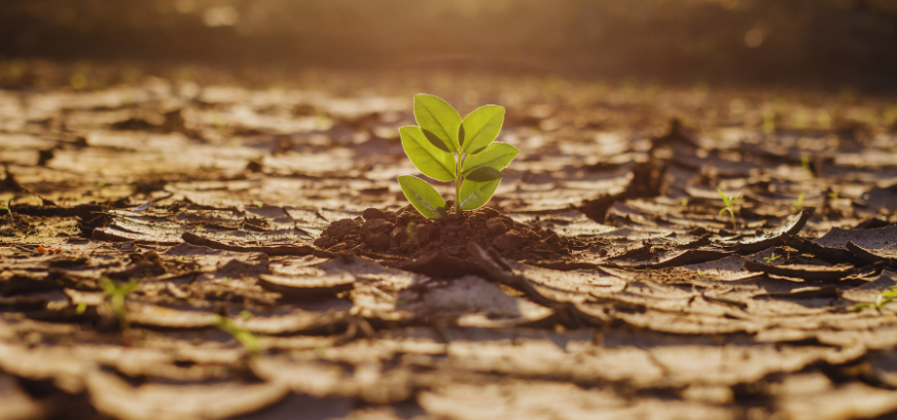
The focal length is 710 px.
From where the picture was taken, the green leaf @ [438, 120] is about 495 mm away.
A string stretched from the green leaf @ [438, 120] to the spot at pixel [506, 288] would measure 128 mm.
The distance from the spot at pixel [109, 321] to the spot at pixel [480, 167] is 252 mm.
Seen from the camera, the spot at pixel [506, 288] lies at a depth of 452 mm.
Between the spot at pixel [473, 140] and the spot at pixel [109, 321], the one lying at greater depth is the spot at pixel [473, 140].
